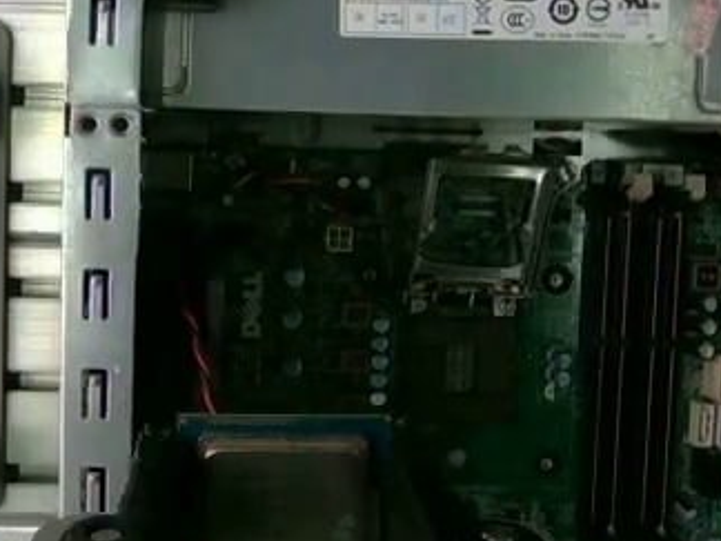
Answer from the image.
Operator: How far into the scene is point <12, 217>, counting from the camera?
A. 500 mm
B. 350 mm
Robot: B
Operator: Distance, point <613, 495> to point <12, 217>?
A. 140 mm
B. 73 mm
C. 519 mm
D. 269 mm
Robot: D
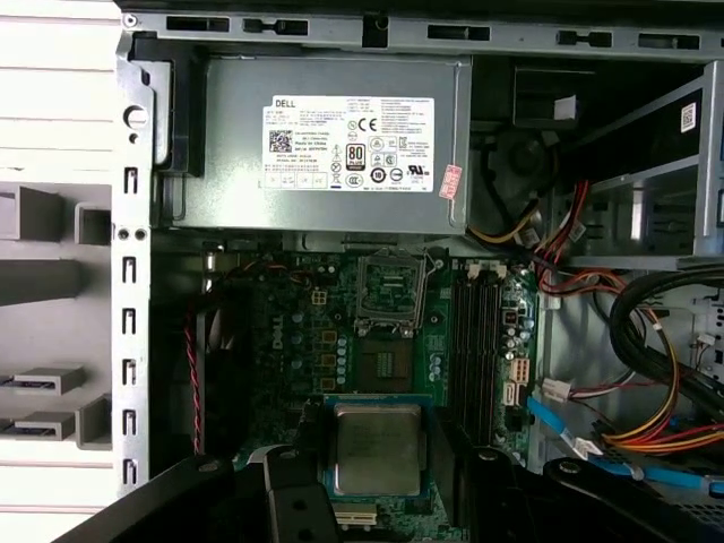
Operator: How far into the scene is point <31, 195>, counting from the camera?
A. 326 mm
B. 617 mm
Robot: A
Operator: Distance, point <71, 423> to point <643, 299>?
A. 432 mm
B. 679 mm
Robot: A
